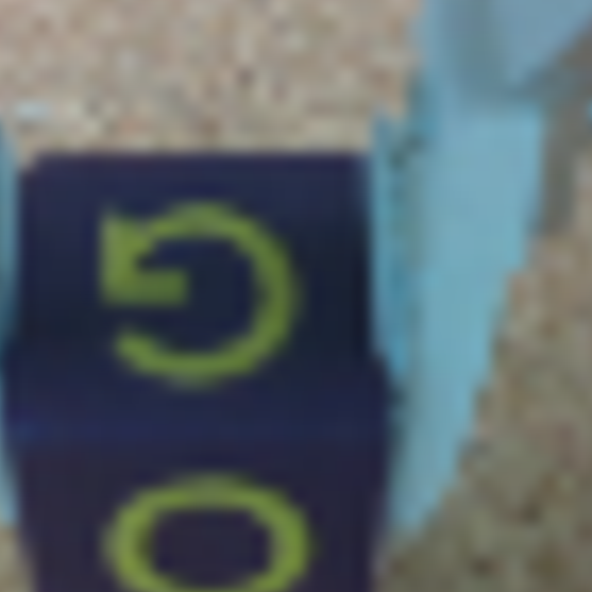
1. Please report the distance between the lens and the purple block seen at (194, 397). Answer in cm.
16.7 centimetres
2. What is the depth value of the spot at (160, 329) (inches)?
6.7 inches
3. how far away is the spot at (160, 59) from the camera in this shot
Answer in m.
0.319 metres
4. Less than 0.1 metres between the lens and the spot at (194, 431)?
No
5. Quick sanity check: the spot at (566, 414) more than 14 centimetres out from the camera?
Yes
